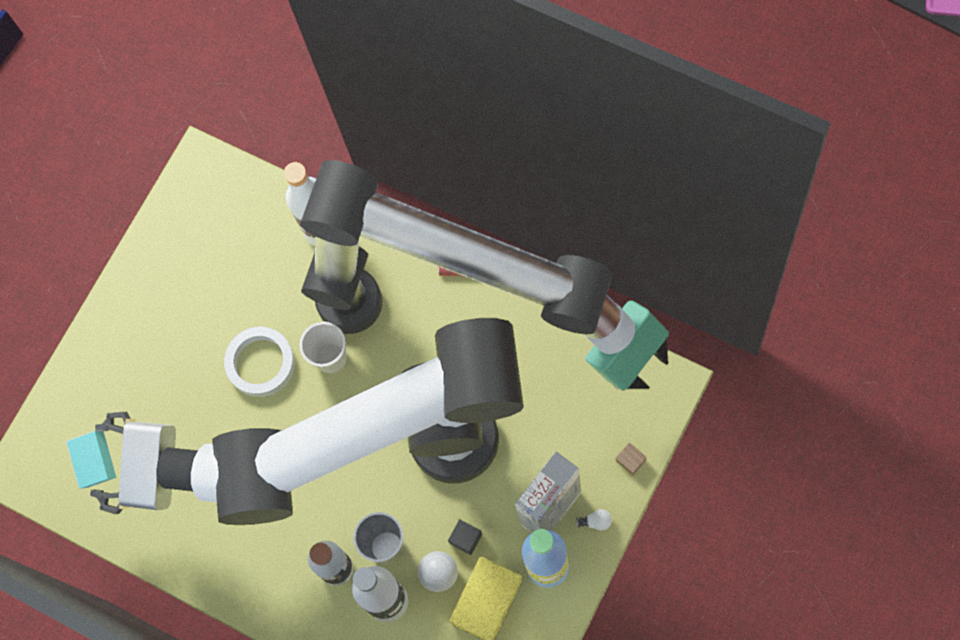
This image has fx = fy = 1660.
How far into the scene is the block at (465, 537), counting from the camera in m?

2.36 meters

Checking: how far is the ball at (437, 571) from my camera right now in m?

2.33 meters

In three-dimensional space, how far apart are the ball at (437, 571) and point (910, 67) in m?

1.74 meters

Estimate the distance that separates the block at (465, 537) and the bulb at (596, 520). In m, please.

0.19 meters

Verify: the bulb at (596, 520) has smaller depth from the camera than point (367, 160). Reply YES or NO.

YES

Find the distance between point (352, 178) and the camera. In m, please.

2.02 meters

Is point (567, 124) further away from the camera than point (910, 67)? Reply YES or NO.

NO

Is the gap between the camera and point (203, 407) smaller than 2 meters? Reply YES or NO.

NO

